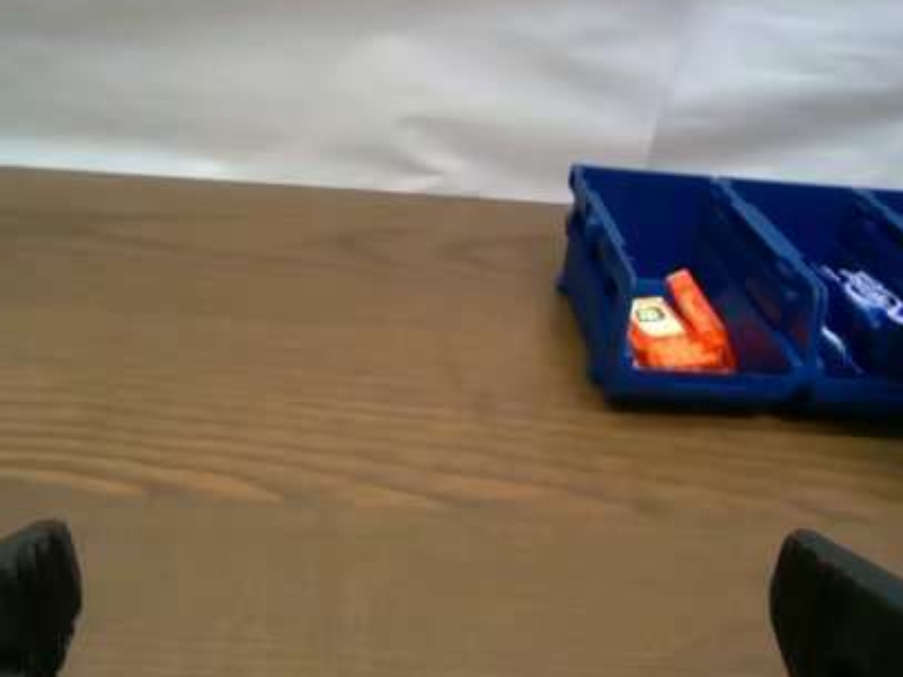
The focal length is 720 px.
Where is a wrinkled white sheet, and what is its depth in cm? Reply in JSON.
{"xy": [413, 47], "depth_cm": 55.9}
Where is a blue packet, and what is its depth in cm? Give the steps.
Location: (877, 325)
Edge pixels: (841, 347), (894, 293)
Span in pixels = √((894 − 841)² + (347 − 293)²) = 76 px
Real span ≈ 4.4 cm
Distance from the camera = focal length × real span / span in pixels = 720 × 4.4 / 76 = 41.7 cm
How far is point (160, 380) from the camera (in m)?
0.39
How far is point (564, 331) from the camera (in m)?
0.46
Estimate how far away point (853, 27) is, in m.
0.55
